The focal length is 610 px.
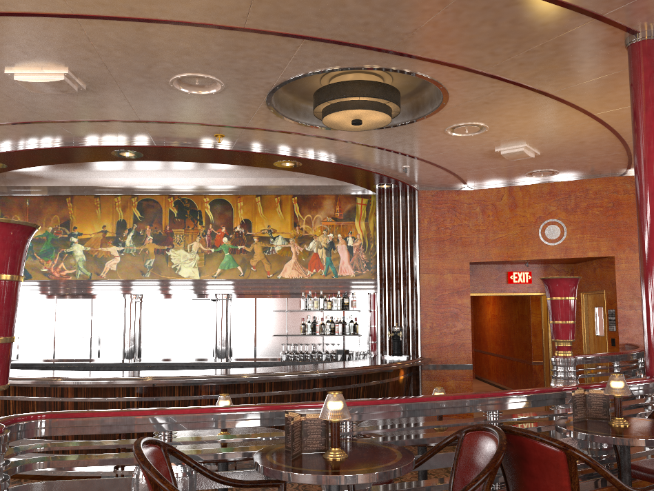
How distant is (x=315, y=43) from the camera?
439 centimetres

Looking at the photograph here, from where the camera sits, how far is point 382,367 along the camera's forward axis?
7.49 meters

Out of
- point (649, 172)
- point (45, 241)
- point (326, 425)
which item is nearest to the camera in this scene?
point (326, 425)

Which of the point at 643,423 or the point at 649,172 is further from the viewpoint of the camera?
the point at 649,172

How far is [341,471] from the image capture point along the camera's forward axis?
7.11 ft

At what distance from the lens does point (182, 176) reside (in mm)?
9492

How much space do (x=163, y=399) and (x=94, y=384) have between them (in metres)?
0.72

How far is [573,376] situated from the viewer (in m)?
5.77

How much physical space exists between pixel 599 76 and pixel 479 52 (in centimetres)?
121

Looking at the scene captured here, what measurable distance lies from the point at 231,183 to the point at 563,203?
16.3ft

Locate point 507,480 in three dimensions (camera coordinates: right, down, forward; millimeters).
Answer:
(780, 1014, 2629)

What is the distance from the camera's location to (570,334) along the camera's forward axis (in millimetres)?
5825

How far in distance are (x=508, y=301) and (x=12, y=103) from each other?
33.9ft

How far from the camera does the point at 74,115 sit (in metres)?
5.93

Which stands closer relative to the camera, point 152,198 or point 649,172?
point 649,172

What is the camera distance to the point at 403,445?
9.48 ft

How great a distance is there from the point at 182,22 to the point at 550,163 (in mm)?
5490

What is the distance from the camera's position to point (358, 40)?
4.35m

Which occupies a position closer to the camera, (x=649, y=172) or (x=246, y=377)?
(x=649, y=172)

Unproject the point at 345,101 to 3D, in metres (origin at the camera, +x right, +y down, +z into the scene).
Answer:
(0.16, -1.25, 5.32)

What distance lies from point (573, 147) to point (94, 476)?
653 centimetres

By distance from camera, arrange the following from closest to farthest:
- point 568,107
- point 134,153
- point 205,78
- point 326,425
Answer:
1. point 326,425
2. point 205,78
3. point 568,107
4. point 134,153

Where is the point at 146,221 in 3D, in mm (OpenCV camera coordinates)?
(-2823, -382, 9553)
